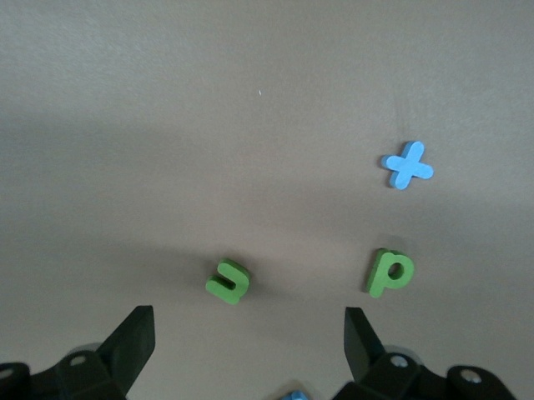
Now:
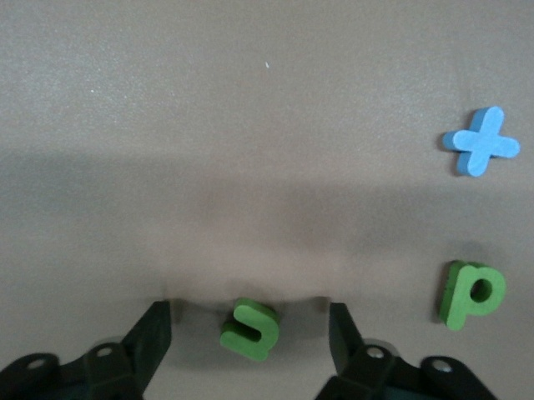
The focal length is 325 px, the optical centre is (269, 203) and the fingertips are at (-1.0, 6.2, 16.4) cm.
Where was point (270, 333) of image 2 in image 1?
[242, 285]
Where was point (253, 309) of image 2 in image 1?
[231, 266]
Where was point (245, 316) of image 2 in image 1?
[225, 271]
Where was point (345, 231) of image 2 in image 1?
[305, 218]
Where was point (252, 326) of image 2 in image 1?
[230, 278]
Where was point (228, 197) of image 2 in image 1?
[221, 184]
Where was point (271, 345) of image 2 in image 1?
[242, 293]
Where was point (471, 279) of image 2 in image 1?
[389, 262]
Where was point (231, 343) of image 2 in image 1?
[213, 289]
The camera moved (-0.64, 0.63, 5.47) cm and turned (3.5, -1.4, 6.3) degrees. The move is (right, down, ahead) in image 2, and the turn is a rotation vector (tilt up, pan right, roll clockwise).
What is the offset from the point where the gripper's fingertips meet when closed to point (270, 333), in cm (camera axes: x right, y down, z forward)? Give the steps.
In image 1: (242, 285)
Lens distortion: small
With the camera's turn undone = (242, 285) rotated by (-3.5, 1.4, -6.3) degrees = (260, 308)
Parallax in y = 308 - 333 = -25 px
Pixels from centre = 308 - 203 = 105 px
Depth = (focal length · move down - pixels from centre · move ahead) / parallax = (325 · 0.63 - 105 · 5.47) / (-25) = (204.75 - 574.35) / (-25) = -369.6 / (-25) = 14.8 cm
Right of the camera = (x - centre x) · depth / focal length = (270 - 269) · 14.8 / 325 = 0.0 cm
Down from the camera = (y - centre y) · depth / focal length = (333 - 203) · 14.8 / 325 = 5.9 cm
Offset = (right, down, depth) - fingertips = (0.0, 5.9, 14.8) - (-1.0, 6.2, 16.4) = (1.0, -0.3, -1.6) cm
Between the fingers? yes
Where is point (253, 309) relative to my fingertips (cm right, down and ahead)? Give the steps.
In image 1: (231, 266)
Lens distortion: small
With the camera's turn undone = (231, 266) rotated by (-3.5, 1.4, -6.3) degrees = (247, 290)
Parallax in y = 290 - 309 = -19 px
Pixels from centre = 290 - 203 = 87 px
Depth = (focal length · move down - pixels from centre · move ahead) / parallax = (325 · 0.63 - 87 · 5.47) / (-19) = (204.75 - 475.89) / (-19) = -271.14 / (-19) = 14.3 cm
Right of the camera = (x - centre x) · depth / focal length = (253 - 269) · 14.3 / 325 = -0.7 cm
Down from the camera = (y - centre y) · depth / focal length = (309 - 203) · 14.3 / 325 = 4.7 cm
Offset = (right, down, depth) - fingertips = (-0.7, 4.7, 14.3) - (-1.0, 6.2, 16.4) = (0.3, -1.5, -2.1) cm
Between the fingers? maybe
